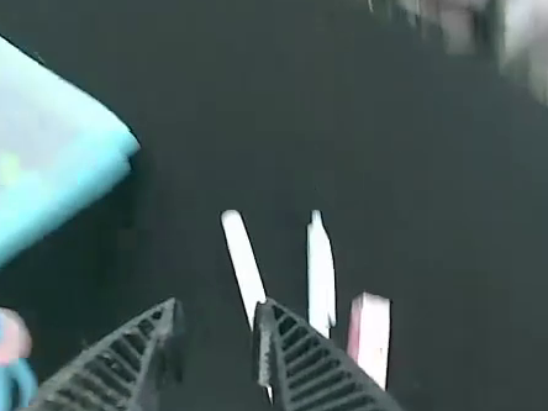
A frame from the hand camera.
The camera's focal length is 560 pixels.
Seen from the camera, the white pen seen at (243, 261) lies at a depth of 297 millimeters.
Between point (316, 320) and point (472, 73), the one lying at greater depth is point (472, 73).
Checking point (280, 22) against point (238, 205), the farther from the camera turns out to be point (280, 22).
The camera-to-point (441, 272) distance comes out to 336 millimeters.
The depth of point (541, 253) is 364 millimeters.
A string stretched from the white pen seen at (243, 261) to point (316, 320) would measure 49 millimeters.
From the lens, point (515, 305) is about 341 millimeters away.
